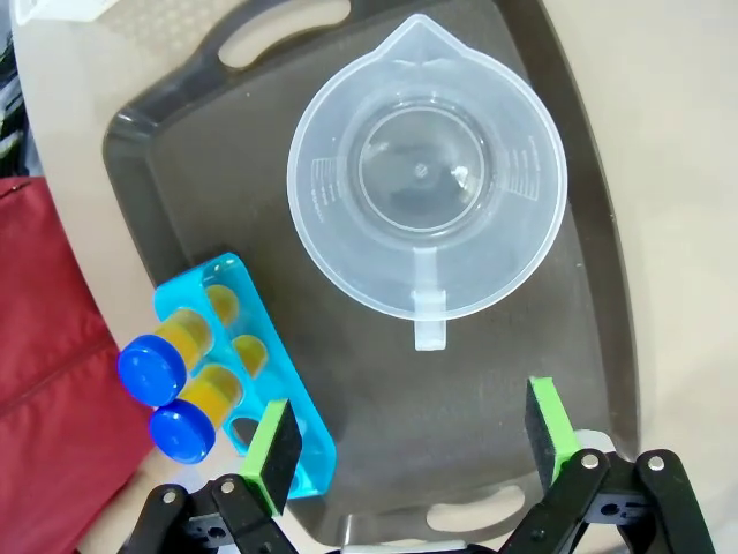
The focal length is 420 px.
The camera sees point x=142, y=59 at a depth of 234 mm.
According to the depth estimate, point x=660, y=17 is 193 mm from the camera.
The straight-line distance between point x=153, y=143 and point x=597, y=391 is 367 mm.
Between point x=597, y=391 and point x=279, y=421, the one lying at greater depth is point x=597, y=391.
